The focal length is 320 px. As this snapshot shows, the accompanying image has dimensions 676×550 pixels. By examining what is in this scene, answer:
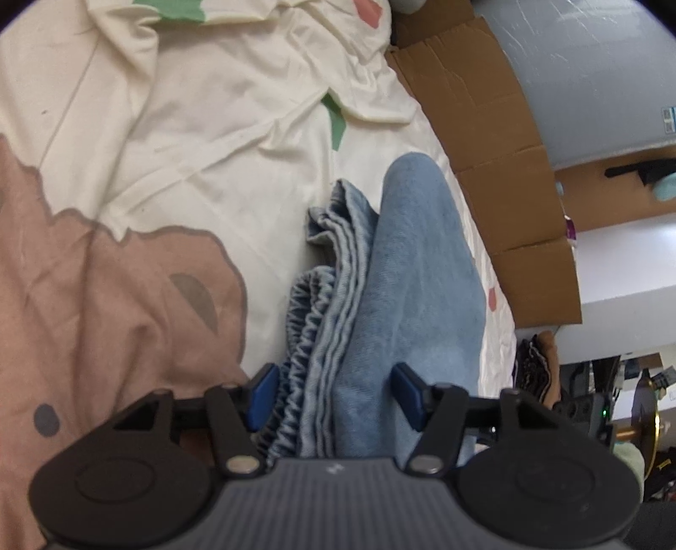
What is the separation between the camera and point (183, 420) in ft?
0.29

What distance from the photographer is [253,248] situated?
0.16 metres

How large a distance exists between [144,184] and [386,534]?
5.77 inches

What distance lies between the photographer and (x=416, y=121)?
1.323 ft

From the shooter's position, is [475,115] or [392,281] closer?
[392,281]

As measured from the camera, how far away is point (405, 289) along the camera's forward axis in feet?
0.49

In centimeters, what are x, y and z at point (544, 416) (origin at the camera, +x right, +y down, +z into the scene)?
(6.1, 3.5, 6.9)

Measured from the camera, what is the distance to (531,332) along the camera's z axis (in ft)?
2.37

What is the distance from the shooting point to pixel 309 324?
0.474 feet

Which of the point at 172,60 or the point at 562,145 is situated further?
the point at 562,145

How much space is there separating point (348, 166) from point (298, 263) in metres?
0.11

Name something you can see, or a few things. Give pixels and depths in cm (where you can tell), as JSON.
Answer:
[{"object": "cream bedsheet", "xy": [190, 140], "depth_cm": 13.2}, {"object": "gathered waistband", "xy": [302, 339]}]

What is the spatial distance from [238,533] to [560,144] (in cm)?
78.6

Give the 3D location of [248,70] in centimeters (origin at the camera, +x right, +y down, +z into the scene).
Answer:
(-5.8, -15.1, 16.2)

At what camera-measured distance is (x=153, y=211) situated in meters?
0.11

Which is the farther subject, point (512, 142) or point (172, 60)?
point (512, 142)

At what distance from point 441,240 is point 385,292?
75 millimetres

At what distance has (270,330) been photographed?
0.531 ft
